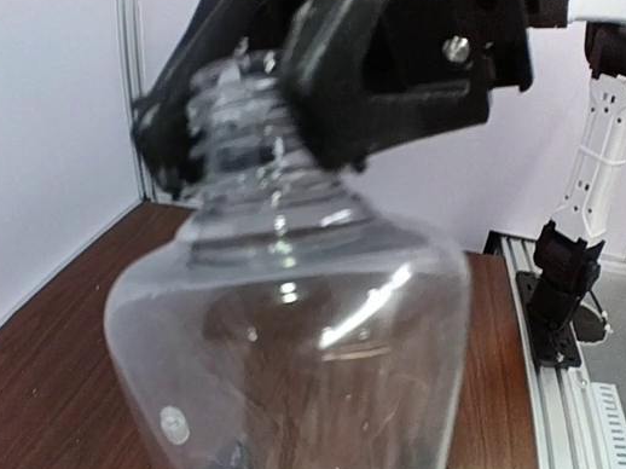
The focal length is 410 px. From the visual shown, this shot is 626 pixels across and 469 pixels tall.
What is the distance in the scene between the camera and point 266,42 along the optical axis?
0.352ft

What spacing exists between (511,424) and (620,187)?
48.2 cm

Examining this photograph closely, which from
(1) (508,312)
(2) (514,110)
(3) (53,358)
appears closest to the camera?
(3) (53,358)

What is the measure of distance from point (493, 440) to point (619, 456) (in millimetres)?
157

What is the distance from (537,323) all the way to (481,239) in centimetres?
26.0

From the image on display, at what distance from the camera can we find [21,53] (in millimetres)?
455

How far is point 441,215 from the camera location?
28.27 inches

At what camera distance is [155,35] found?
67.2 cm

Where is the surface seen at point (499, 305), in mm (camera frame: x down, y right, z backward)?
(101, 269, -538)

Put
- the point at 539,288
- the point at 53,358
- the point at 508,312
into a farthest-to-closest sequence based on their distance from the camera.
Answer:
the point at 508,312
the point at 539,288
the point at 53,358

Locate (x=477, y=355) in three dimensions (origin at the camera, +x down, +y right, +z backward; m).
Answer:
(0.149, 0.203, -0.456)

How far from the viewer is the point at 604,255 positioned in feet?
2.065

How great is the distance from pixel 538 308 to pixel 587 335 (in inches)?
3.51

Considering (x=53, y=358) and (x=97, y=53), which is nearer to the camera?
(x=53, y=358)

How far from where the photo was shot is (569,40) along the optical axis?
50.9 centimetres

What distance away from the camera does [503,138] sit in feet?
2.036

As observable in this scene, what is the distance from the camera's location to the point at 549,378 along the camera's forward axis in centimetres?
41.6

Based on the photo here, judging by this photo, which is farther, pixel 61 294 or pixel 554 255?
pixel 61 294

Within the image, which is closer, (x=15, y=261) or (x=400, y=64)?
(x=400, y=64)

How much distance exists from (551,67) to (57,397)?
2.724 ft

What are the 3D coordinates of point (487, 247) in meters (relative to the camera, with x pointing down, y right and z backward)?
(0.023, 0.333, -0.726)

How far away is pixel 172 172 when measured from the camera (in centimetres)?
7.4

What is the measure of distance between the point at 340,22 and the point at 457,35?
0.143 feet
